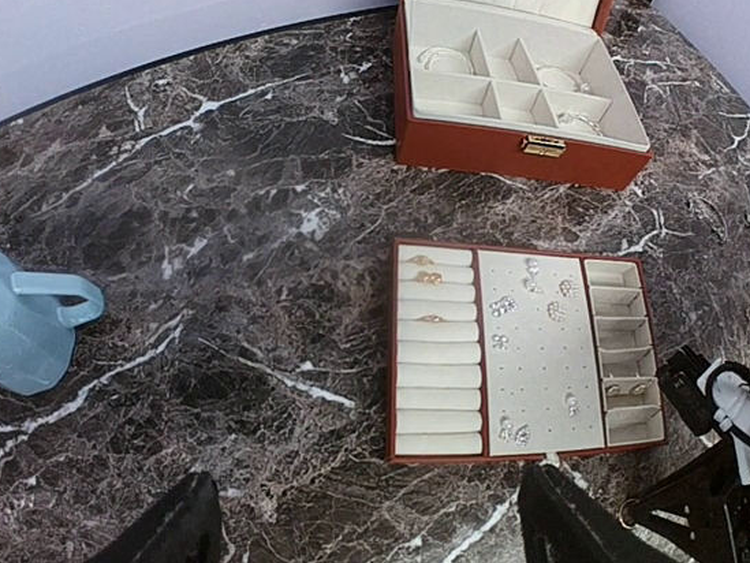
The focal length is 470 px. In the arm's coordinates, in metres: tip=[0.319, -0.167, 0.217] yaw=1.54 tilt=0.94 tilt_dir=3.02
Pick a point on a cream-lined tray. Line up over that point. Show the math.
Cream-lined tray: pixel (523, 358)
Going straight down, the gripper lands at: (332, 492)
Gap right in the image ≈ 0.127 m
Gap up in the image ≈ 0.084 m
Image right, in the arm's axes = (cos(yaw), sin(yaw)) = (cos(1.54), sin(1.54)) = (0.031, 1.000)
Image up, in the arm's axes = (-sin(yaw), cos(yaw)) = (-1.000, 0.031)
Move = gap right · image right + gap up · image up = 0.127 · (0.031, 1.000) + 0.084 · (-1.000, 0.031) = (-0.080, 0.130) m
New position = tip + move = (0.319, -0.167) + (-0.080, 0.130) = (0.239, -0.037) m
Distance to move = √((-0.080)² + 0.130²) = 0.153 m
Lined up before moving (within 0.02 m)? 0.153 ≥ 0.02, so no
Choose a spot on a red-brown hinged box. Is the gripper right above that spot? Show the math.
Red-brown hinged box: pixel (511, 89)
Going straight down, the gripper lands at: (332, 492)
Gap right in the image ≈ 0.162 m
Gap up in the image ≈ 0.337 m
Image right, in the arm's axes = (cos(yaw), sin(yaw)) = (cos(1.54), sin(1.54)) = (0.031, 1.000)
Image up, in the arm's axes = (-sin(yaw), cos(yaw)) = (-1.000, 0.031)
Move = gap right · image right + gap up · image up = 0.162 · (0.031, 1.000) + 0.337 · (-1.000, 0.031) = (-0.332, 0.172) m
New position = tip + move = (0.319, -0.167) + (-0.332, 0.172) = (-0.013, 0.005) m
Distance to move = √((-0.332)² + 0.172²) = 0.374 m
Lined up (within 0.02 m)? 0.374 ≥ 0.02, so no
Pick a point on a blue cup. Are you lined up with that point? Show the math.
Blue cup: pixel (4, 327)
Going straight down, the gripper lands at: (332, 492)
Gap right in the image ≈ -0.198 m
Gap up in the image ≈ 0.070 m
Image right, in the arm's axes = (cos(yaw), sin(yaw)) = (cos(1.54), sin(1.54)) = (0.031, 1.000)
Image up, in the arm's axes = (-sin(yaw), cos(yaw)) = (-1.000, 0.031)
Move = gap right · image right + gap up · image up = -0.198 · (0.031, 1.000) + 0.070 · (-1.000, 0.031) = (-0.076, -0.196) m
New position = tip + move = (0.319, -0.167) + (-0.076, -0.196) = (0.243, -0.363) m
Distance to move = √((-0.076)² + (-0.196)²) = 0.210 m
Lined up (within 0.02 m)? 0.210 ≥ 0.02, so no
